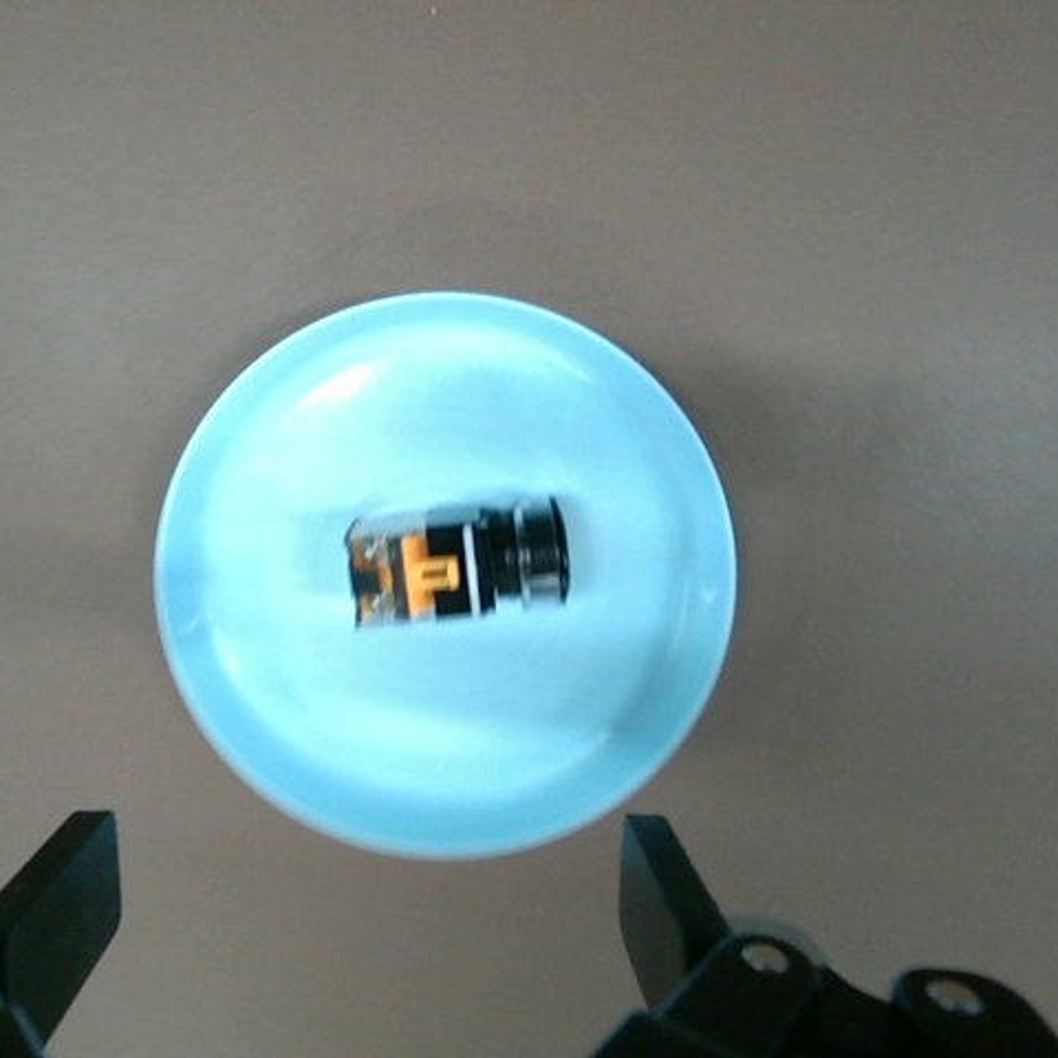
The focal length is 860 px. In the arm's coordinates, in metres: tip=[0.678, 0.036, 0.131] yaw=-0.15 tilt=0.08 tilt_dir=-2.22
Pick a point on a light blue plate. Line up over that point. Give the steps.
Light blue plate: pixel (457, 737)
Spot straight below the gripper: (408, 659)
Offset right in the picture ~ 0.017 m
Offset up in the picture ~ -0.030 m
Picture right, in the arm's axes = (cos(yaw), sin(yaw)) = (cos(-0.15), sin(-0.15)) = (0.989, -0.149)
Picture up, in the arm's axes = (-sin(yaw), cos(yaw)) = (0.149, 0.989)
Move = offset right * picture right + offset up * picture up = 0.017 * (0.989, -0.149) + (-0.030) * (0.149, 0.989) = (0.012, -0.032) m
New position = tip + move = (0.678, 0.036) + (0.012, -0.032) = (0.690, 0.004) m
Length of the move = sqrt(0.012**2 + (-0.032)**2) = 0.034 m
Lined up before moving (within 0.02 m)? 0.034 >= 0.02, so no
